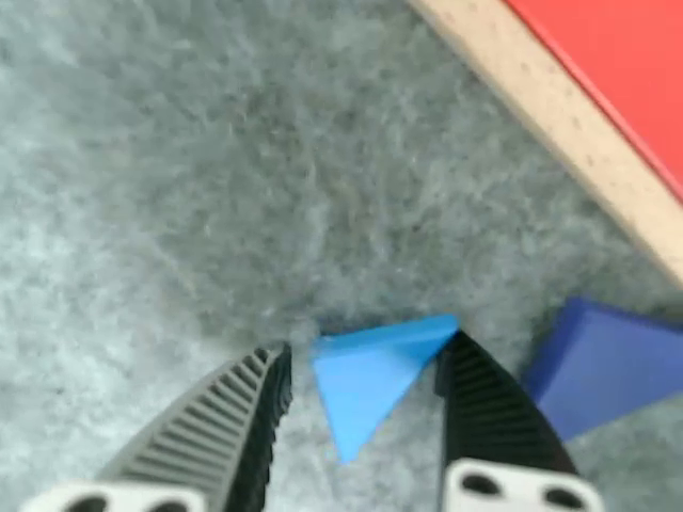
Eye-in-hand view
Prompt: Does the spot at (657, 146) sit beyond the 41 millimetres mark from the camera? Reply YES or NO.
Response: YES.

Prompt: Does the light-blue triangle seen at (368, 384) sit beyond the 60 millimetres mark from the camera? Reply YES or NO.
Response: YES.

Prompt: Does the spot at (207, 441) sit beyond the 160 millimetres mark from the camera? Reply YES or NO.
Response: NO.

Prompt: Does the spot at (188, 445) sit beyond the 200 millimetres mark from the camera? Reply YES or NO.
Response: NO.

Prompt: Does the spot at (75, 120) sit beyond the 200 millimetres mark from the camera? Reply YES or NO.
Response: NO.

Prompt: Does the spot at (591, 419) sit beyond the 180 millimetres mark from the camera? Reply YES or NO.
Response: NO.

